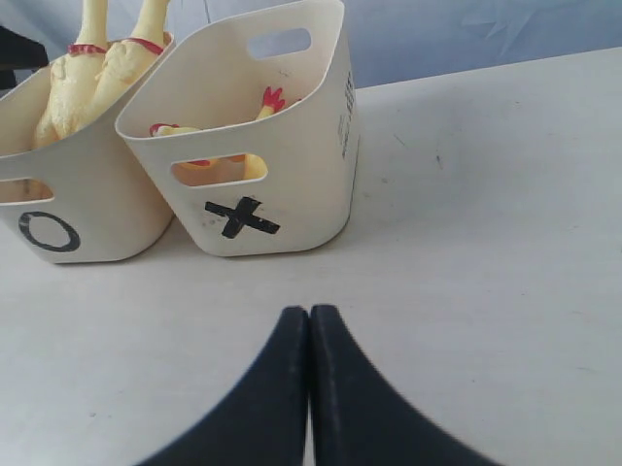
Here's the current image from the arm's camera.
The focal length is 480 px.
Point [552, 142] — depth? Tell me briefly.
Looking through the camera, point [552, 142] is about 45.3 cm away.
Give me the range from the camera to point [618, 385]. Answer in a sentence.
Relative to the camera, point [618, 385] sits at a depth of 27.6 cm.
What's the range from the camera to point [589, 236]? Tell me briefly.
Point [589, 236] is at a depth of 36.0 cm.
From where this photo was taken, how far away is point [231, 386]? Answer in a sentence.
As far as I can tell, point [231, 386] is 34.2 cm from the camera.
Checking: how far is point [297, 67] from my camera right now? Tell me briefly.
From the lens, point [297, 67] is about 54.8 cm away.
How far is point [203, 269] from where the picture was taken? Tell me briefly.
The z-distance from the camera to point [203, 269] is 44.5 cm.
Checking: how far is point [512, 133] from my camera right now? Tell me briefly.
Measured from the camera, point [512, 133] is 47.9 cm away.
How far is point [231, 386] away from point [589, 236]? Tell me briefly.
Point [231, 386] and point [589, 236] sit about 28.5 cm from each other.
